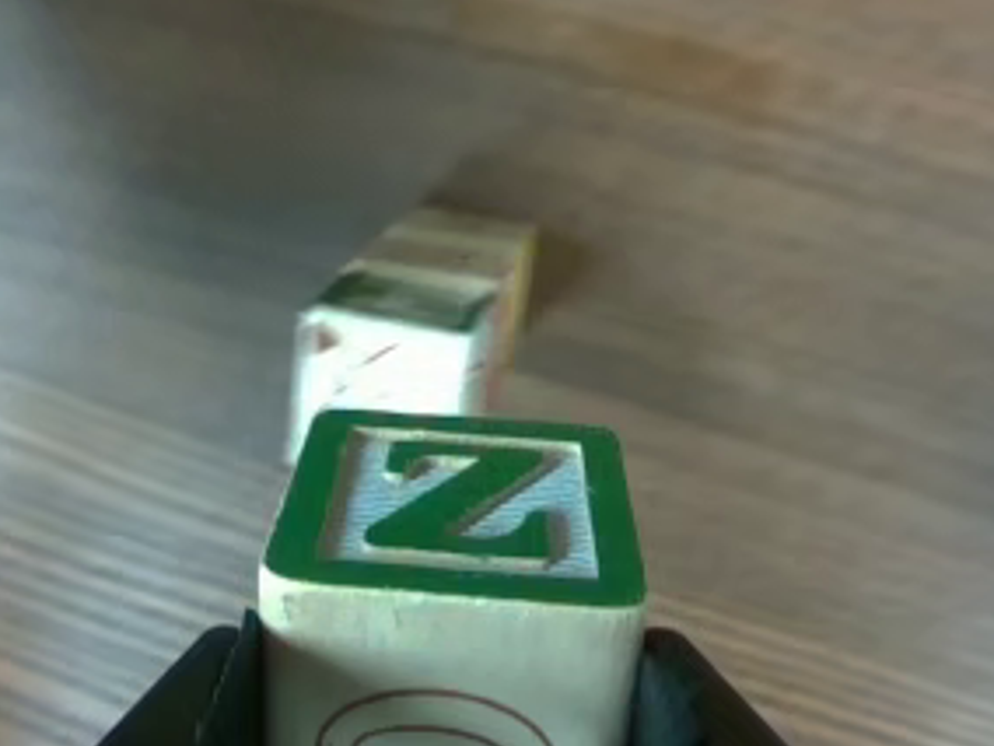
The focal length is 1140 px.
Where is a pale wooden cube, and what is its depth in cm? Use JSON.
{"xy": [453, 569], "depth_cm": 9.0}
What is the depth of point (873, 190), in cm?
26.2
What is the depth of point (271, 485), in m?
0.311
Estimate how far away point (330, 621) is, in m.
0.088
